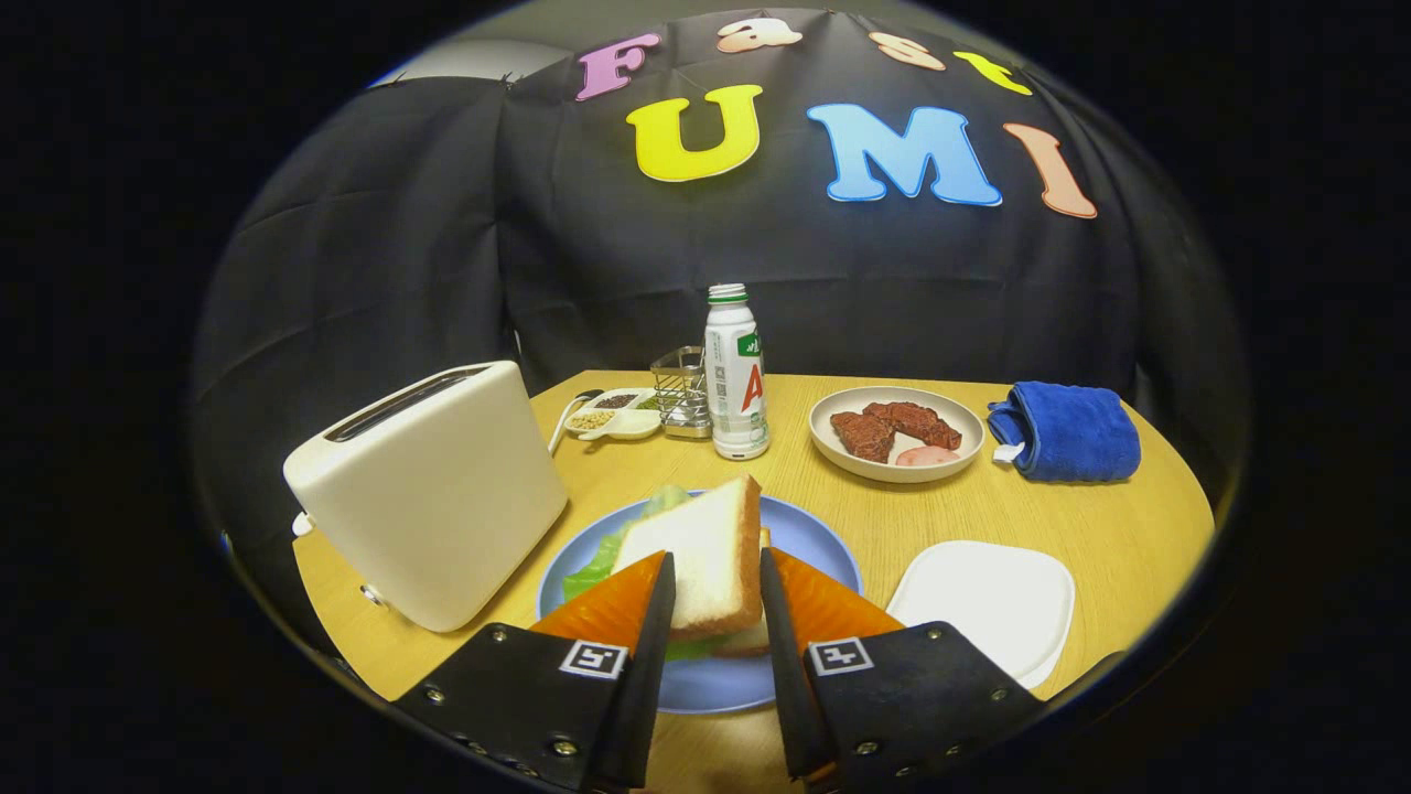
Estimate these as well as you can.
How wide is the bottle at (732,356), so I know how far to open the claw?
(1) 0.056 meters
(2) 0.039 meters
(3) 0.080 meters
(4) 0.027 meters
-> 1
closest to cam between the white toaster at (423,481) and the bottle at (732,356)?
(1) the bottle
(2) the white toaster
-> 2
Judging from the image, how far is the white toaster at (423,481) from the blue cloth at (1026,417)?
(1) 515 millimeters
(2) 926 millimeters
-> 1
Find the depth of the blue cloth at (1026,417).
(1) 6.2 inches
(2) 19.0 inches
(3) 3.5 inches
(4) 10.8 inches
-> 4
